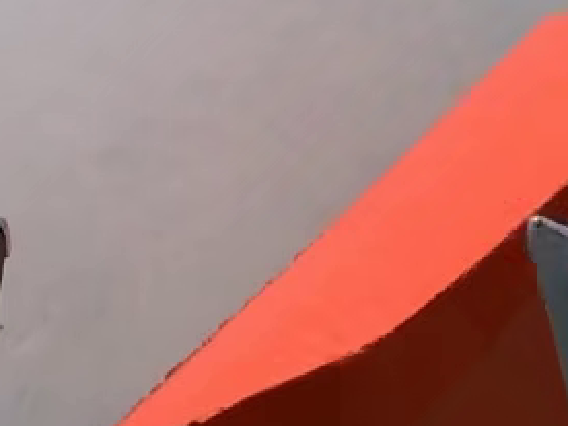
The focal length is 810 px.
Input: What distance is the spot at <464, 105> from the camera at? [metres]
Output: Estimated at 0.202 metres.
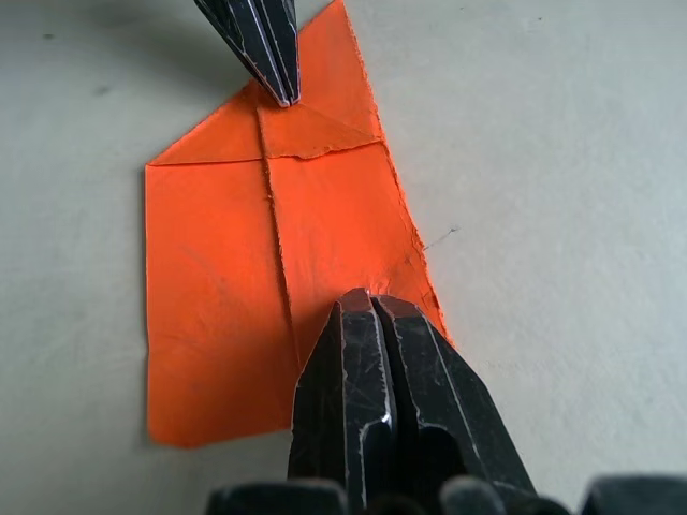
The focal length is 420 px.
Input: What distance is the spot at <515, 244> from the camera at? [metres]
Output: Estimated at 0.119 metres.
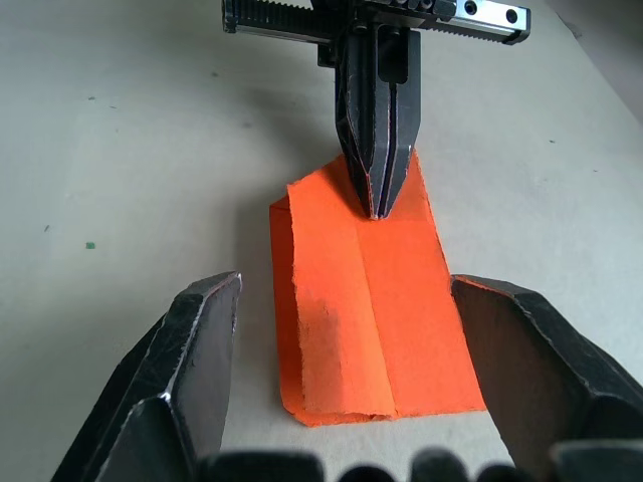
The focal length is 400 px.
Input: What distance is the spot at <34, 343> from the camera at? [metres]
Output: Estimated at 0.103 metres.
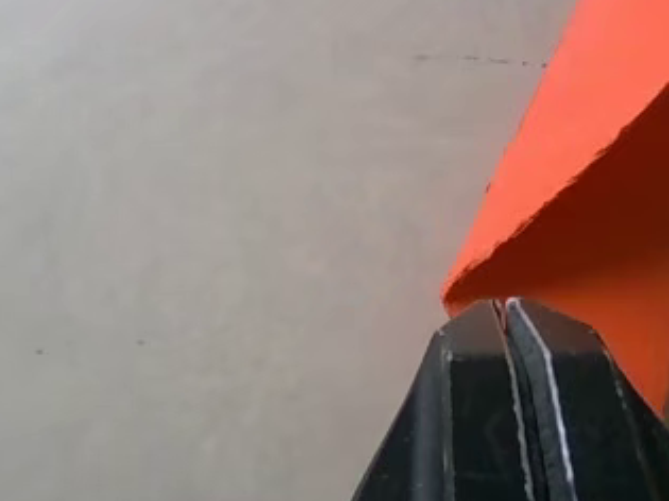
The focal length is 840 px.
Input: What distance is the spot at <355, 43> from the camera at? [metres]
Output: Estimated at 0.193 metres.
